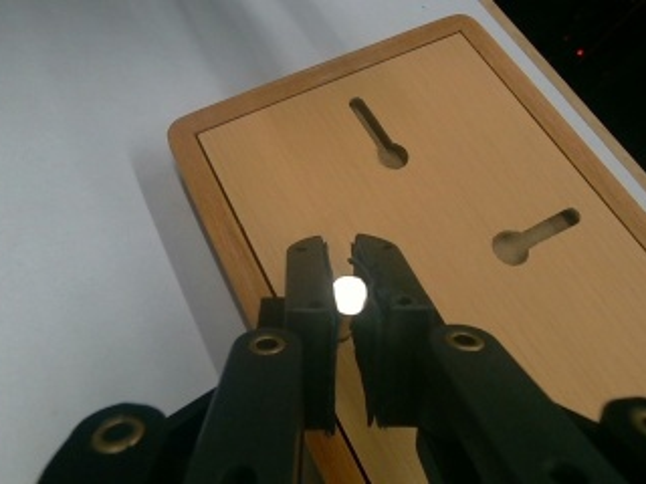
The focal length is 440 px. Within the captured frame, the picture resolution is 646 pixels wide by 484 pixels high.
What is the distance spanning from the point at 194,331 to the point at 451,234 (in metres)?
0.077

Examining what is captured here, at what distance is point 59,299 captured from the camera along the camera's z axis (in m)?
0.114

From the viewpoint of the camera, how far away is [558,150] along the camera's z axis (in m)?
0.126

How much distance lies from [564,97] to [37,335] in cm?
42.7

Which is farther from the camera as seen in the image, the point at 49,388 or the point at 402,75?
the point at 402,75

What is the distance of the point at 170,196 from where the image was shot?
0.146 meters

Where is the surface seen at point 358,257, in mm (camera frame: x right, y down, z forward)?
(7, 3, 94)

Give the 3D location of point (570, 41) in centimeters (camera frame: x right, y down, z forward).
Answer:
(89.1, -72.6, 162.2)

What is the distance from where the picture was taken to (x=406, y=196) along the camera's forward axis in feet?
0.384

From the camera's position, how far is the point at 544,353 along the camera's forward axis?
97 millimetres

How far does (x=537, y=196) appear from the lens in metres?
0.118

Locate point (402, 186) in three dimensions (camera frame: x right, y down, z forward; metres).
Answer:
(0.021, -0.015, 0.119)

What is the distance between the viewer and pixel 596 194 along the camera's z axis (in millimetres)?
117

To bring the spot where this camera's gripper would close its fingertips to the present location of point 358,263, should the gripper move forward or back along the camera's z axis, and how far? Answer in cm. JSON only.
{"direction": "back", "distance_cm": 1.9}

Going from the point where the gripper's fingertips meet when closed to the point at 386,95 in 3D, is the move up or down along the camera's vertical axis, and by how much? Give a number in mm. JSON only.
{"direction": "up", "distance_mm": 52}

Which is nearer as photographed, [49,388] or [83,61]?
[49,388]

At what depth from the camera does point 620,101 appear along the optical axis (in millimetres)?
1414

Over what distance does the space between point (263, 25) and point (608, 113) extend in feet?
5.189

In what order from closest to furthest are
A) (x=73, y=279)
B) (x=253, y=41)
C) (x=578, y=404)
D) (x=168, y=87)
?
(x=578, y=404) < (x=73, y=279) < (x=168, y=87) < (x=253, y=41)

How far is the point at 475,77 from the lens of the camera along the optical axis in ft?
0.468

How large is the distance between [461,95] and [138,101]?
114 mm

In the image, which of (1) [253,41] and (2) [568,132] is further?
(1) [253,41]

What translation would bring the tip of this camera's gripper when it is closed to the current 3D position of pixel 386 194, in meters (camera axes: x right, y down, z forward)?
(0.014, -0.019, 0.005)

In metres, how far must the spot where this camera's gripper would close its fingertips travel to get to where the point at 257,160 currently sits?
0.037

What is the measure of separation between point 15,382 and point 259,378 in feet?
0.255

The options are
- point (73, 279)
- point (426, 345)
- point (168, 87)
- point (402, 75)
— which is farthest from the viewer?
point (168, 87)

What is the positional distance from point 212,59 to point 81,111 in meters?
0.067
